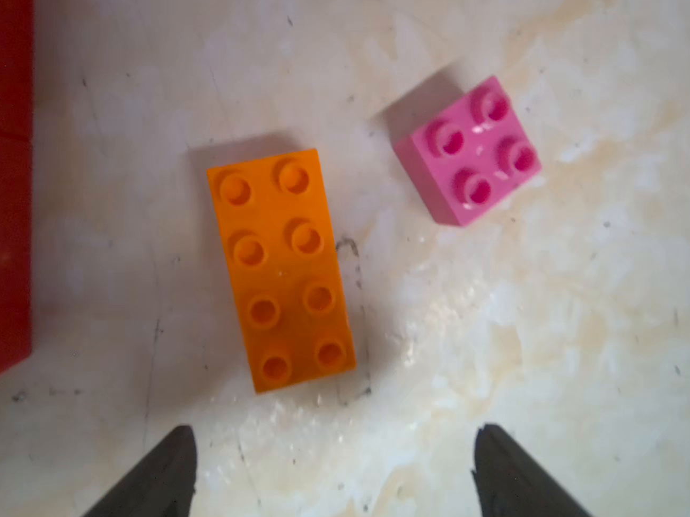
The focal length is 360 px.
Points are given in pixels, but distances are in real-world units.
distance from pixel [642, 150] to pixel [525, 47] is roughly 60 millimeters
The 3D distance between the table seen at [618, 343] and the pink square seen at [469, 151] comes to 103 millimeters.
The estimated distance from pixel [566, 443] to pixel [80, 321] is 185 millimeters.
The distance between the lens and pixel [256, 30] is 111 millimeters.
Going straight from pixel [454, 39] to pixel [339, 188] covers 62 millimeters.
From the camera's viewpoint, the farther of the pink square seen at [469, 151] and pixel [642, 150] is pixel [642, 150].
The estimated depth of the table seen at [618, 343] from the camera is 148 millimeters.
